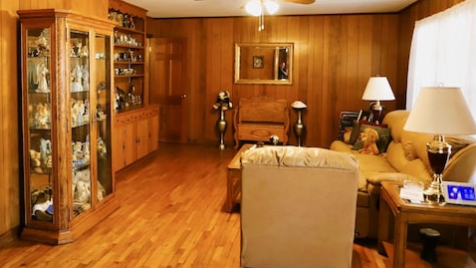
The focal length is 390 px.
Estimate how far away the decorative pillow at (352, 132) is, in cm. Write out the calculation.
Edges: (356, 120), (349, 144)
Real size ≈ 32.2 cm
Size in the image = sqrt((356 - 349)^2 + (144 - 120)^2) = 25 px
Depth = focal length * real size / size in the image = 390 * 32.2 / 25 = 502.3 cm
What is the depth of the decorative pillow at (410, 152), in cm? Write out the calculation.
Edges: (406, 141), (412, 160)
Real size ≈ 18.7 cm
Size in the image = sqrt((412 - 406)^2 + (160 - 141)^2) = 20 px
Depth = focal length * real size / size in the image = 390 * 18.7 / 20 = 364.6 cm
